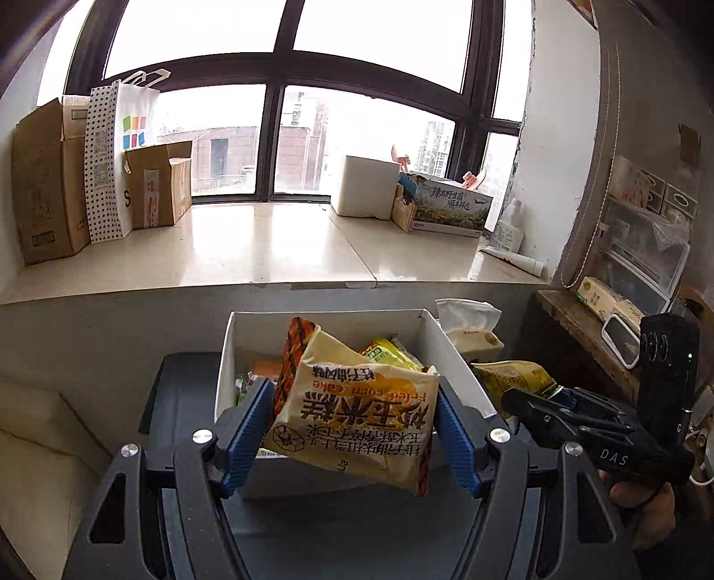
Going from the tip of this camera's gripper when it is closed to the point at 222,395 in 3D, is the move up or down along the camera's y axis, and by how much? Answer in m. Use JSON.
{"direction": "down", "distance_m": 0.053}

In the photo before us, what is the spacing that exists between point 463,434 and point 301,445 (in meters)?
0.06

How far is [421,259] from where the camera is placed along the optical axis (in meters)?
0.57

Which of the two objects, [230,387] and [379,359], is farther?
[379,359]

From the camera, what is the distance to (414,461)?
0.09 metres

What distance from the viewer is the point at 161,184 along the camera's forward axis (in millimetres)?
494

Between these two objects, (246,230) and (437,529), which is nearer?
(437,529)

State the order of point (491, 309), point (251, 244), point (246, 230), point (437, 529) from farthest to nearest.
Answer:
point (246, 230), point (251, 244), point (491, 309), point (437, 529)

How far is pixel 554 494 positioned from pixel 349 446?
7.6 cm

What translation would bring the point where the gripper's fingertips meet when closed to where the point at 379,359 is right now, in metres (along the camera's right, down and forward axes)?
(0.037, 0.035, 0.242)

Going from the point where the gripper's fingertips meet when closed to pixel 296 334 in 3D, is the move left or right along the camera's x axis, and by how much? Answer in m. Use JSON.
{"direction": "left", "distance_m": 0.024}

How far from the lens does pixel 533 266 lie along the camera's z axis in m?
0.64

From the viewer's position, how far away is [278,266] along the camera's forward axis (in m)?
0.45

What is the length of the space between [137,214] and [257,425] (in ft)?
2.37

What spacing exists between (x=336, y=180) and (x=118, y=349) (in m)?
0.72

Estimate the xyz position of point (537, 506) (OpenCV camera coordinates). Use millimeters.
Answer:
(271, 289, 252)

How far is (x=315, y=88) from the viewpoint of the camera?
67.3 centimetres

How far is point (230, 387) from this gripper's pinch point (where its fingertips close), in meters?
0.23

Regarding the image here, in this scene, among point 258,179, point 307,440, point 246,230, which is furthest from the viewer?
point 258,179

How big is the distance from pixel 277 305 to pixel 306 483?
26.9 cm

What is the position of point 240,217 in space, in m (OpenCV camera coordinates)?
(-0.291, -0.239, 0.648)

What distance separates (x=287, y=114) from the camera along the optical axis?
70.5 cm

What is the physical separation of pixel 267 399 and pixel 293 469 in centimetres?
15.1

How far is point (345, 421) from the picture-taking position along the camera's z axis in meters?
0.10

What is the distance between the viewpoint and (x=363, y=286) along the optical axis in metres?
0.46

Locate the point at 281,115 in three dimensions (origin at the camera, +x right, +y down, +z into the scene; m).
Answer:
(-0.227, -0.624, 0.702)

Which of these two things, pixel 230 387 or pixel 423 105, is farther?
pixel 423 105
